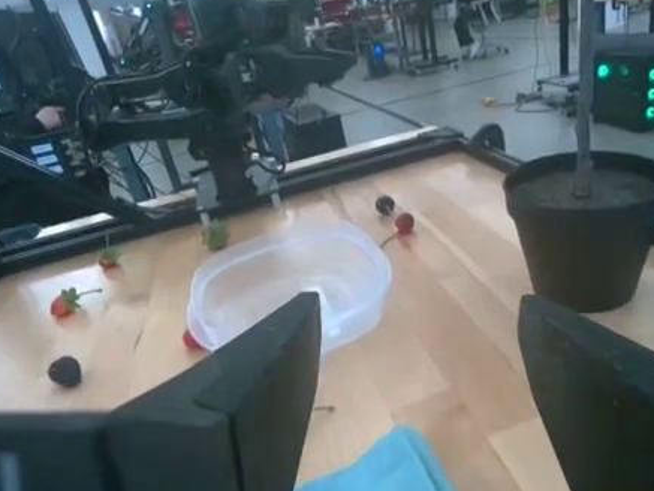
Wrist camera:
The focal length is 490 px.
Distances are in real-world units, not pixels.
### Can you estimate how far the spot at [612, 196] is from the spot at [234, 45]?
18.3 inches

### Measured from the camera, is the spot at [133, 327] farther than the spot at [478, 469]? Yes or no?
yes

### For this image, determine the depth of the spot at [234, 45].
23.7 inches

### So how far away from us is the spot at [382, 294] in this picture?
14.9 inches

